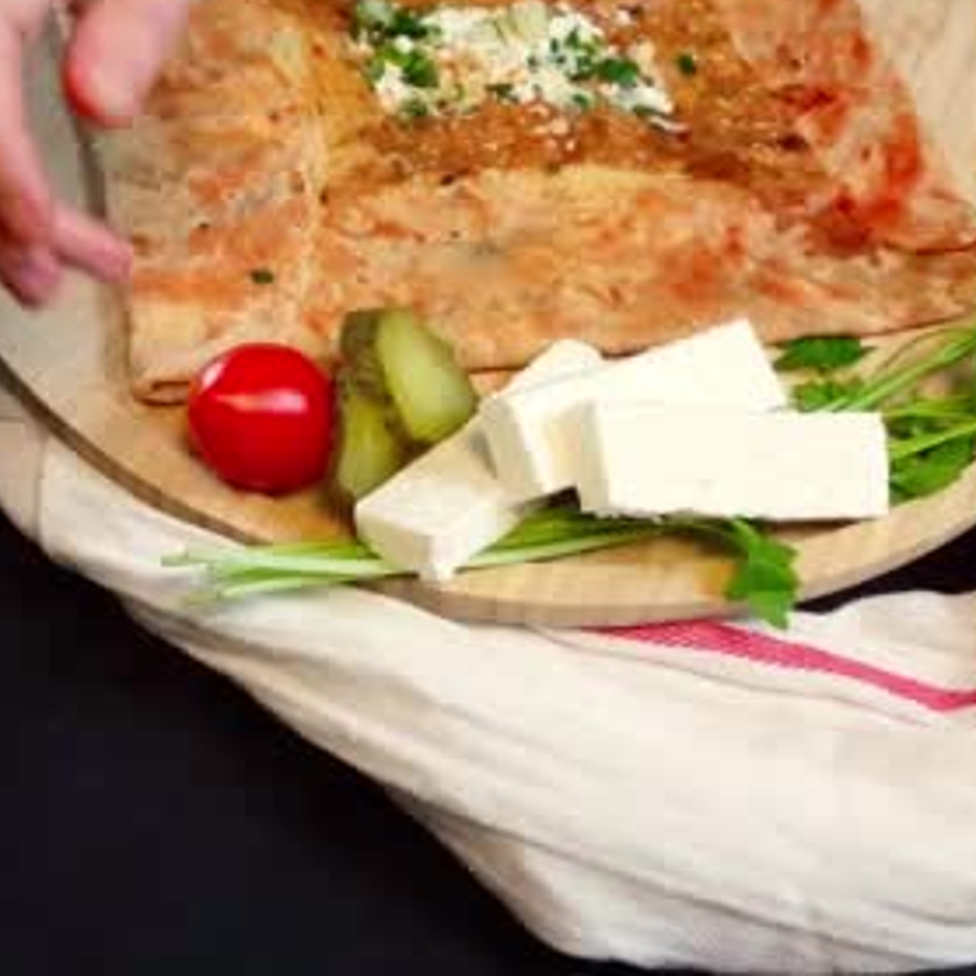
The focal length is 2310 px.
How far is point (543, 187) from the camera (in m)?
0.60
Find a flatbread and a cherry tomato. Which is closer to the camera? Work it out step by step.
Flatbread: pixel (536, 180), depth: about 60.2 cm
Cherry tomato: pixel (260, 418), depth: about 51.3 cm
Depths: 51.3 < 60.2
Closer to the camera: cherry tomato
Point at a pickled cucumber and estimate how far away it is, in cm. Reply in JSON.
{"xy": [421, 379], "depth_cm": 51.7}
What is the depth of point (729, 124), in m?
0.62
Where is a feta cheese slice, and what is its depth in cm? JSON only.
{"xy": [631, 379], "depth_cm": 51.4}
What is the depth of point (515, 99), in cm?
62.8
